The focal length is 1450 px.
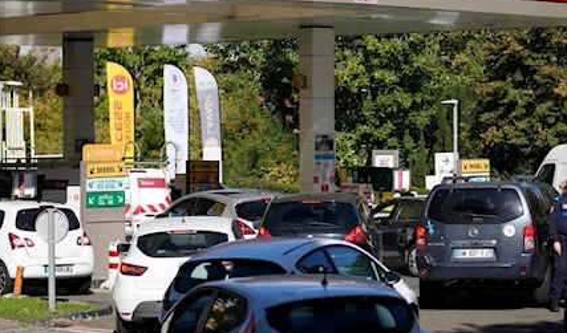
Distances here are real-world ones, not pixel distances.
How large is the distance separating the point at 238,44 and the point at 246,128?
5457mm

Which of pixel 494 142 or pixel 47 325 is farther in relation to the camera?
pixel 494 142

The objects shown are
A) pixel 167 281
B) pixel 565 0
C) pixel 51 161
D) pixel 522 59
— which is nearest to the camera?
pixel 167 281

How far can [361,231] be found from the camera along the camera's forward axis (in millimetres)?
21666

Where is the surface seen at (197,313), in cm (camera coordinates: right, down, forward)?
(-62, 106, 1049)

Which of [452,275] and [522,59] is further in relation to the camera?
[522,59]

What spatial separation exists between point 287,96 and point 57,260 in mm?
44477

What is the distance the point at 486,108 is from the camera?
194ft

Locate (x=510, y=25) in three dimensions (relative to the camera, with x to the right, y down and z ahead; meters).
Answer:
(6.09, -3.77, 38.88)

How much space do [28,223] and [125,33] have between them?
58.7 ft

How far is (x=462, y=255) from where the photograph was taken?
65.6 ft

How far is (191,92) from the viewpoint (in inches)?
2883

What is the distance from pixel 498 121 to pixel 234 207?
32347mm

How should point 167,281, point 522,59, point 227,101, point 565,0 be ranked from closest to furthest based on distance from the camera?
point 167,281 → point 565,0 → point 522,59 → point 227,101

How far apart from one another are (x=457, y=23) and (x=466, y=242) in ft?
61.4

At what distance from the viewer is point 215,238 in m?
18.4

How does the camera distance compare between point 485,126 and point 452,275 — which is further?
point 485,126

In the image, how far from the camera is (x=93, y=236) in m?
26.9

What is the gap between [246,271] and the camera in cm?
1380

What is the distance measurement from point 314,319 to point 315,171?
27.8 meters

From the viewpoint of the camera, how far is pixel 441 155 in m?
46.0

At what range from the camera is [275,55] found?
6570cm

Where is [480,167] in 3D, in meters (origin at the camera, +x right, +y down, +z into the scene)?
(5.20, 0.04, 38.43)
